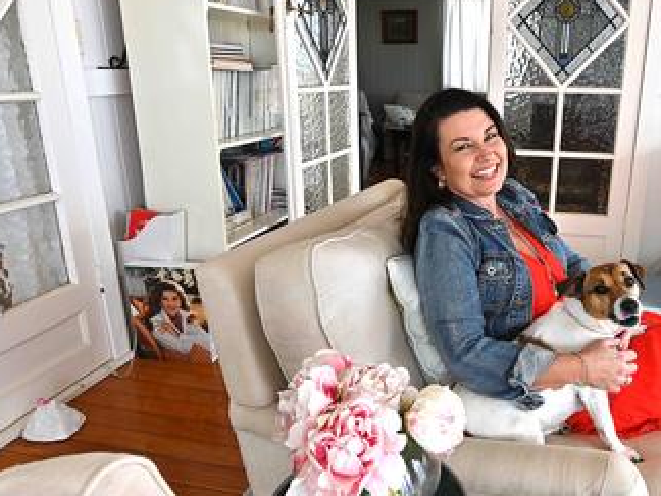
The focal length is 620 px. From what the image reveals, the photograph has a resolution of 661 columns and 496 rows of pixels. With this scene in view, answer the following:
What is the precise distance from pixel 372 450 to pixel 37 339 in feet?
6.10

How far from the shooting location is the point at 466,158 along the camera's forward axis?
130 centimetres

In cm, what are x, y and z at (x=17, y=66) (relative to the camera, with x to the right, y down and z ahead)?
(-93, -55, 221)

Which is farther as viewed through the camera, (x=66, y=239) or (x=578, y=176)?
(x=578, y=176)

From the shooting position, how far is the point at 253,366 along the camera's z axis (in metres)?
1.18

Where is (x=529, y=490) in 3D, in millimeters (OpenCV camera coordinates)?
(309, 380, 915)

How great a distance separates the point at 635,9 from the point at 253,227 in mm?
1885

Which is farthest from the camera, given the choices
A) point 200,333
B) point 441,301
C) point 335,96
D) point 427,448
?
point 335,96

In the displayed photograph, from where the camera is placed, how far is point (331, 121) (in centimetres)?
310

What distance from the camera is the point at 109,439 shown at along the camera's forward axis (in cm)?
212

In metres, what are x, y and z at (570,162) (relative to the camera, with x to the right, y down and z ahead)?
(1.13, -0.41, 2.81)

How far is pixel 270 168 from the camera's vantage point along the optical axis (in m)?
2.94

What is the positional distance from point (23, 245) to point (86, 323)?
0.37 meters

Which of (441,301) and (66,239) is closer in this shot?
(441,301)

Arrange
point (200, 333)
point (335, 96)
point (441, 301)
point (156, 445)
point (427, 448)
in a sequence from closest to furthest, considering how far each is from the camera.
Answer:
1. point (427, 448)
2. point (441, 301)
3. point (156, 445)
4. point (200, 333)
5. point (335, 96)

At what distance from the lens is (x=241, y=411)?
1.21 metres

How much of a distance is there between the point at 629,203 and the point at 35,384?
248 centimetres

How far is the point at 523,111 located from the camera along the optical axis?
2860 millimetres

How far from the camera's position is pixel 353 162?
3.41 metres

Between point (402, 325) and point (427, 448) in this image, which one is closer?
point (427, 448)

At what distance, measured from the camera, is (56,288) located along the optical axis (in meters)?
2.37

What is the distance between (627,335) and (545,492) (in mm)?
413

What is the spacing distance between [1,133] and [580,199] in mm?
2276
